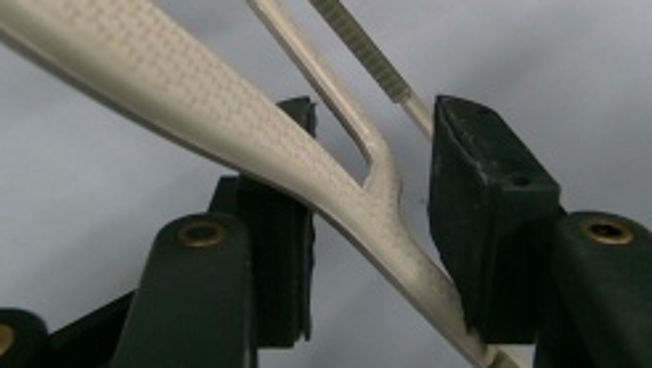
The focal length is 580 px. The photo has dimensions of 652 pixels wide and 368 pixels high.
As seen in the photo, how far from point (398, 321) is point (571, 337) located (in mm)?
92

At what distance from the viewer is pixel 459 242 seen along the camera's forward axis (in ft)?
0.299

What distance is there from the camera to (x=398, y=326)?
0.163 metres

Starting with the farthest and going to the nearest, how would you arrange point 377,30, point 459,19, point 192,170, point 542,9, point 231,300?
point 542,9
point 459,19
point 377,30
point 192,170
point 231,300

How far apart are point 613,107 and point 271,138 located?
0.248 metres

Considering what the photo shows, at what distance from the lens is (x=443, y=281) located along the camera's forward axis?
87 mm

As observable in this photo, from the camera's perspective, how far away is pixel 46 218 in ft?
0.468

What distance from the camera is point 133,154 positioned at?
16.0 cm

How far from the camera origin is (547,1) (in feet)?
0.983

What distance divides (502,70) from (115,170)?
17.0 centimetres

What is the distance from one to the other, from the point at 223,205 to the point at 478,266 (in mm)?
38

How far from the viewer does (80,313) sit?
0.134m

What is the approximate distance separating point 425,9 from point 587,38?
102 millimetres

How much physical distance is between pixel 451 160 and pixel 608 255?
1.21 inches

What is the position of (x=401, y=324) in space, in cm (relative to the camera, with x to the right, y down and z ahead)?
(2.1, 3.9, 16.4)

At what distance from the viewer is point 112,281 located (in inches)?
5.53

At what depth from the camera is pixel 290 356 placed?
14.7 centimetres

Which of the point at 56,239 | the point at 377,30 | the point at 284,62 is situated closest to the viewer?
the point at 56,239

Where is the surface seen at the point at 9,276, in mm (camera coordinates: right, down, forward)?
(-72, 21, 133)

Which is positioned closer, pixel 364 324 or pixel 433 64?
pixel 364 324

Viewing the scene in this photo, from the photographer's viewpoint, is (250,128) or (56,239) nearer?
(250,128)

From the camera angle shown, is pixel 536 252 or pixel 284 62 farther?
pixel 284 62

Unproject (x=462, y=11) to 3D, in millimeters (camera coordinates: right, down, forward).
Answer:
(64, -81, 263)
